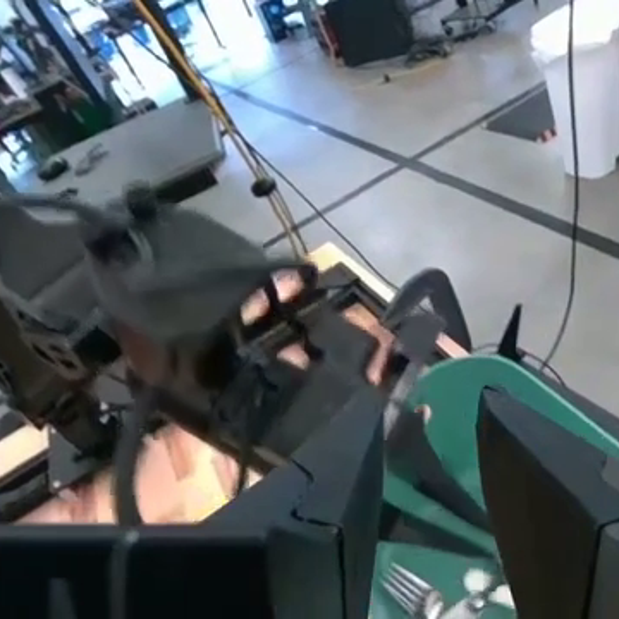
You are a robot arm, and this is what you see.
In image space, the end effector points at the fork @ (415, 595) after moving down.
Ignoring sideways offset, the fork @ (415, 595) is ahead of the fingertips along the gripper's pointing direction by 9 in.
